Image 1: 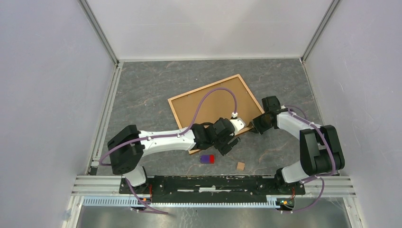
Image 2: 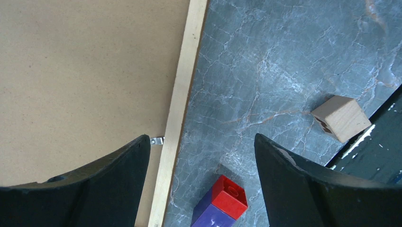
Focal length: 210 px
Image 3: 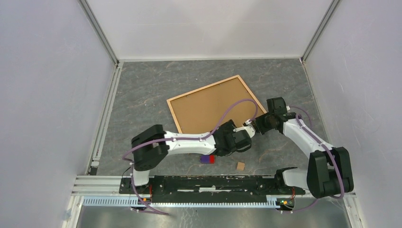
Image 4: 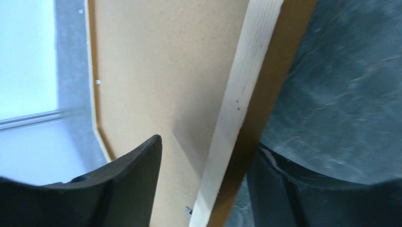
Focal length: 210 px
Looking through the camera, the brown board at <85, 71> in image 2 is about 21.6 cm away.
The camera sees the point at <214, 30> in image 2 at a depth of 20.0 cm.
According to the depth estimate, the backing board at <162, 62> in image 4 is 19.9 cm from the camera.
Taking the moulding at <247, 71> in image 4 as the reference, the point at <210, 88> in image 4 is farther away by 5.8 cm.
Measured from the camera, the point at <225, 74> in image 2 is 20.8 cm away.
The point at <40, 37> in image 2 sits 21.3 cm from the camera.
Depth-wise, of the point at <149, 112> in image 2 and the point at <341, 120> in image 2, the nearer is the point at <341, 120> in image 2.
